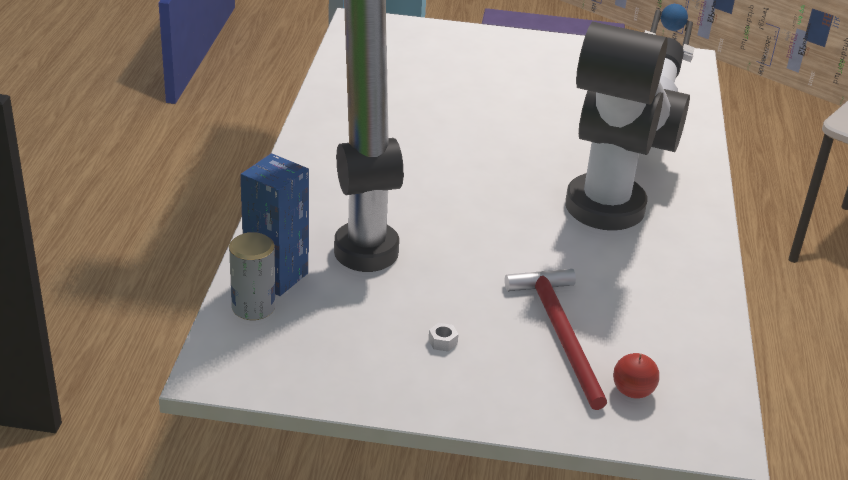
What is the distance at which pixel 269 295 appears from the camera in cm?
183.2

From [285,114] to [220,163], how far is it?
369mm

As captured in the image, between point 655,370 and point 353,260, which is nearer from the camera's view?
point 655,370

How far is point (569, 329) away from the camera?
6.018ft

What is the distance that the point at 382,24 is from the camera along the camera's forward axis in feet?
5.89

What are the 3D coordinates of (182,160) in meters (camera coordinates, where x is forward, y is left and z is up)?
(3.862, 0.761, 0.251)

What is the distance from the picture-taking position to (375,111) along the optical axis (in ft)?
6.03

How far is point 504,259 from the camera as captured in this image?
2.01 meters

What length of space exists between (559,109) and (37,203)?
1859mm

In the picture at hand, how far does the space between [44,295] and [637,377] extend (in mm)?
2045

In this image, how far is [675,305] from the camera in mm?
1938

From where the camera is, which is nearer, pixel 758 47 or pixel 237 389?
pixel 237 389

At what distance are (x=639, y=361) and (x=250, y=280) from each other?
1.883 feet

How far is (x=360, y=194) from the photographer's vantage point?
1899 mm

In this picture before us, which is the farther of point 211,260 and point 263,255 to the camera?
point 211,260

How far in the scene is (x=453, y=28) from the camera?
8.833 feet

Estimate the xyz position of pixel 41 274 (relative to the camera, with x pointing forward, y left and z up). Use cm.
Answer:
(335.5, 104.7, -9.4)

